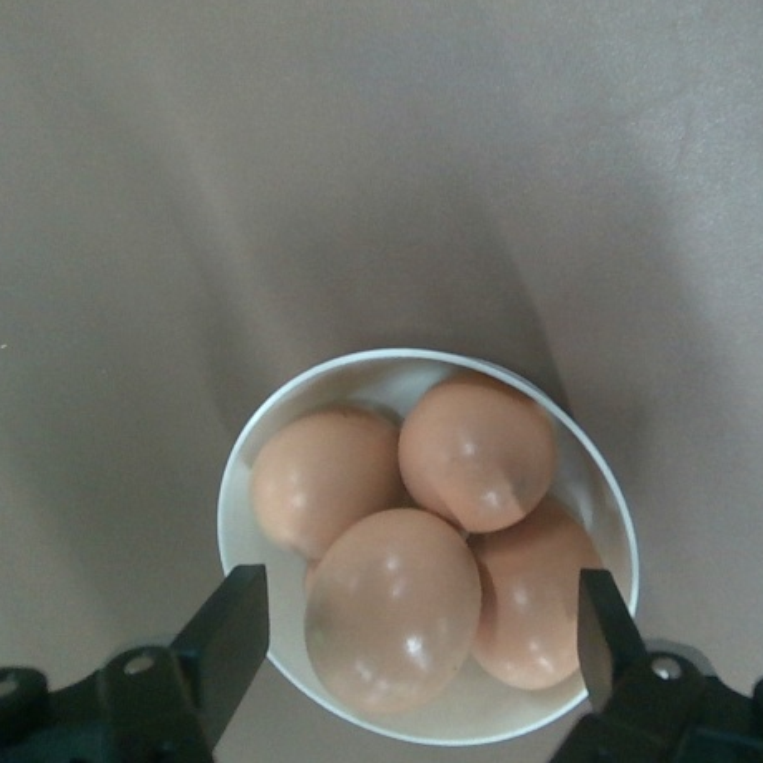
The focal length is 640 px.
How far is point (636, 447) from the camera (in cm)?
20.1
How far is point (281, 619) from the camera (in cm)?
19.3
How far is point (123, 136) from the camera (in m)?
0.209
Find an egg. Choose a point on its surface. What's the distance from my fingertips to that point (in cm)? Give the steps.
Where the fingertips would meet: at (428, 601), depth ≈ 16.4 cm
Egg: at (392, 606), depth ≈ 14.8 cm
Ahead = object depth − fingertip depth = 14.8 − 16.4 = -1.6 cm
Right of the fingertips ≈ -0.7 cm
Down from the fingertips ≈ -0.5 cm
Total distance = √(ahead² + right² + down²) = √((-1.6)² + (-0.7)² + (-0.5)²) = 1.8 cm
